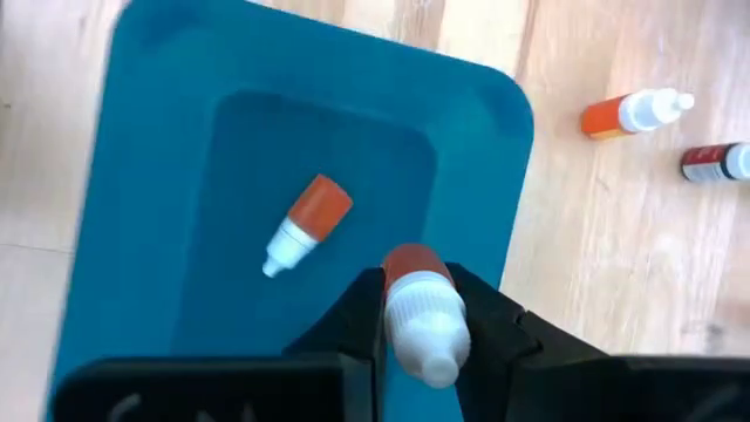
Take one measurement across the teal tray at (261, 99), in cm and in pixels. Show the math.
True size ~ 19.5 cm
Edge pixels: (90, 184), (504, 257)
Size in pixels = sqrt((504 - 90)**2 + (257 - 184)**2) = 420 px
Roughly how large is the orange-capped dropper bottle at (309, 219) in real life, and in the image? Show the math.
True size ~ 5.2 cm
Edge pixels: (265, 273), (337, 187)
Size in pixels = sqrt((337 - 265)**2 + (273 - 187)**2) = 112 px
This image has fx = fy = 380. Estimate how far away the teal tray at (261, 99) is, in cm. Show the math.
Distance from the camera = focal length * true size / size in pixels = 380 * 19.5 / 420 = 17.6 cm
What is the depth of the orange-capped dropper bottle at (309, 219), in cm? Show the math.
Distance from the camera = focal length * true size / size in pixels = 380 * 5.2 / 112 = 17.6 cm
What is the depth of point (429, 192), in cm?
18.8
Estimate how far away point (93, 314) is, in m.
0.16
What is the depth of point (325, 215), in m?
0.17
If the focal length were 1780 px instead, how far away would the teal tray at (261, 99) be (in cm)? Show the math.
Distance from the camera = focal length * true size / size in pixels = 1780 * 19.5 / 420 = 82.6 cm
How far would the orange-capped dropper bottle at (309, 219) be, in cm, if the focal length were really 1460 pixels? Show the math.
Distance from the camera = focal length * true size / size in pixels = 1460 * 5.2 / 112 = 67.8 cm
